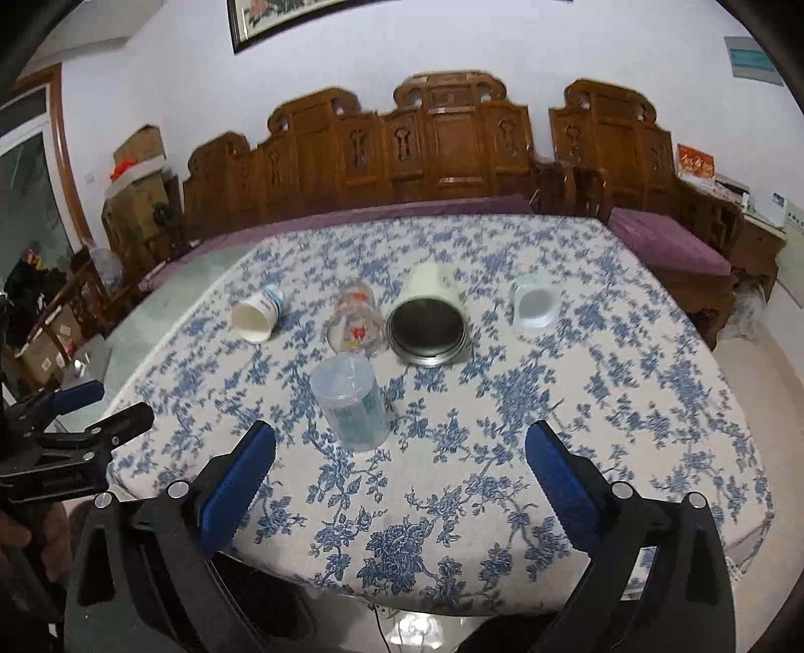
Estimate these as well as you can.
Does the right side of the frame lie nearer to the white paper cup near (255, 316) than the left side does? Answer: No.
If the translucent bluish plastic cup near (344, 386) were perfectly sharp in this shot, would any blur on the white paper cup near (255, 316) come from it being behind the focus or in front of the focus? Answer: Behind the focus.
